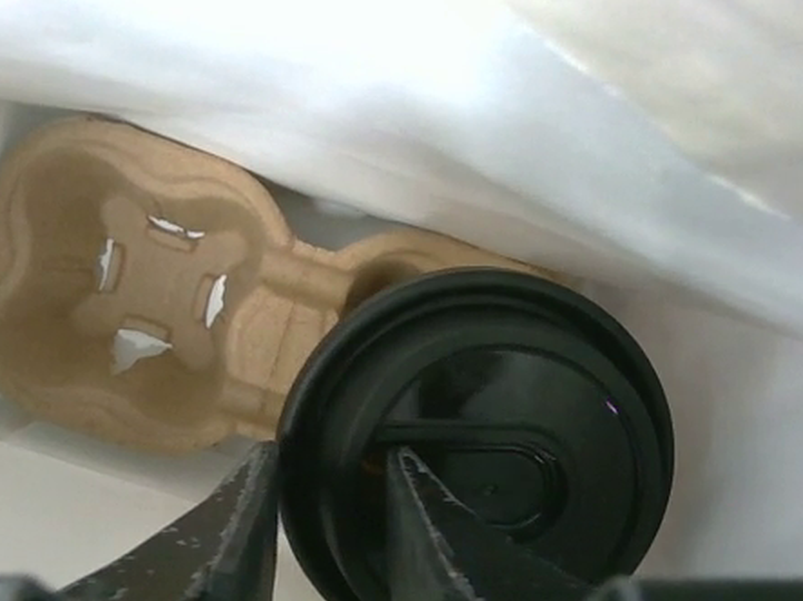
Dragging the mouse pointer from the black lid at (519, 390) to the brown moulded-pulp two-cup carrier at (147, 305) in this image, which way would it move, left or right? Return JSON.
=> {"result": "left"}
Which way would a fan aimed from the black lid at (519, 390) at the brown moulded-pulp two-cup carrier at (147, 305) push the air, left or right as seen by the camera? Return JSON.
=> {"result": "left"}
